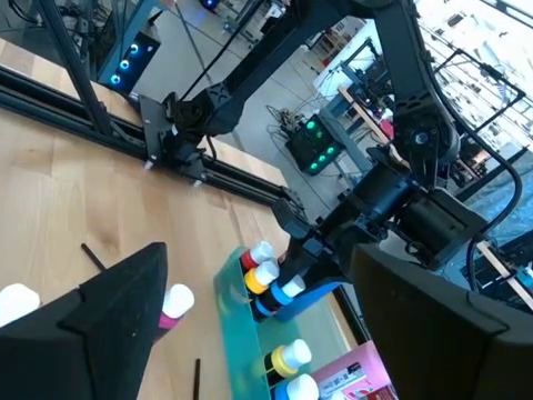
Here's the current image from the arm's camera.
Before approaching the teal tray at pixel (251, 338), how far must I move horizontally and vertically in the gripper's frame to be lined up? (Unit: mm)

16 mm right / 256 mm down

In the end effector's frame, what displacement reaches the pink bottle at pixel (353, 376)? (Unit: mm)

138 mm right / 295 mm down / 231 mm forward

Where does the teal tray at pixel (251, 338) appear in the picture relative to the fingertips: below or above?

below

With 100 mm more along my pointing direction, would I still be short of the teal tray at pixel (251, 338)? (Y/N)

Y

